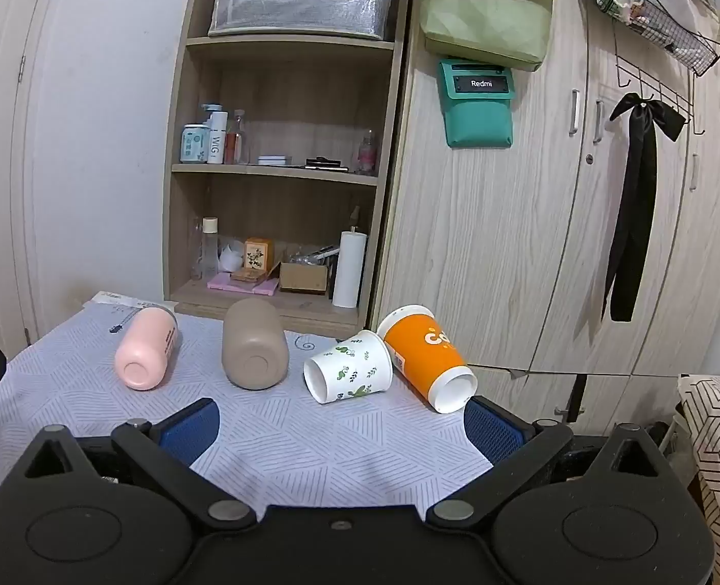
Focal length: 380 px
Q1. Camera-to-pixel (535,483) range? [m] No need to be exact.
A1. 0.07

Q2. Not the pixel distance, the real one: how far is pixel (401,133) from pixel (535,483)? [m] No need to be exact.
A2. 0.73

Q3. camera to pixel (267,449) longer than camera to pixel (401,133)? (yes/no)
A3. No.

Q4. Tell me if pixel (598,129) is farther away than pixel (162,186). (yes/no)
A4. No.

